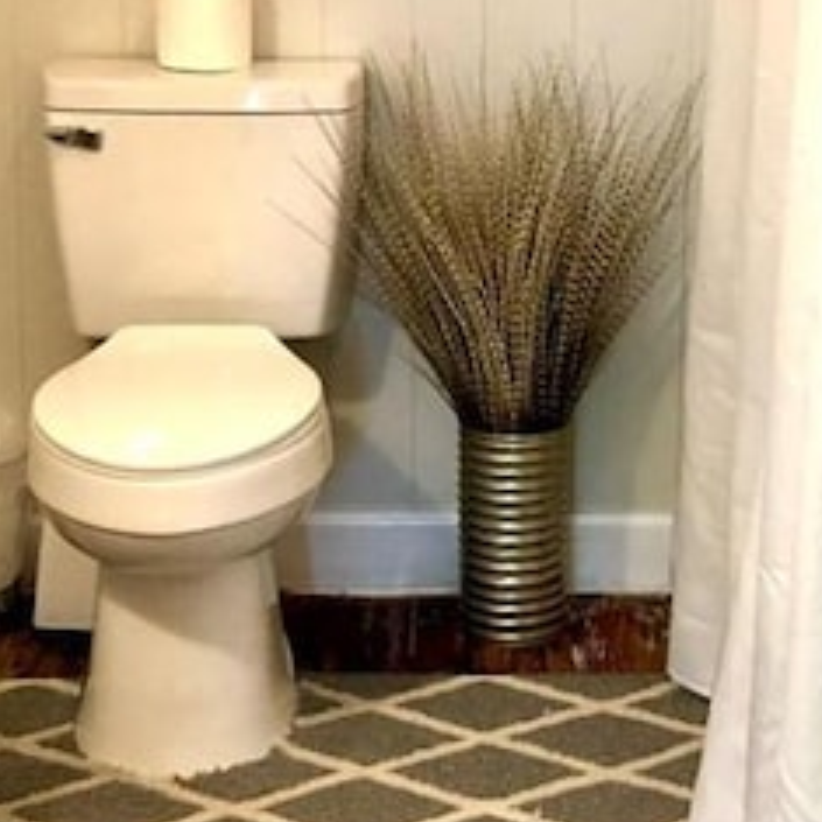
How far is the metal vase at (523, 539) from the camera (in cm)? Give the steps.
Opposite edges: (515, 431), (515, 651)
Actual size ≈ 30.2 cm
Apparent size = 651 − 431 = 220 px
Focal length ≈ 2360 px
Depth = focal length × actual size / apparent size = 2360 × 30.2 / 220 = 324.0 cm
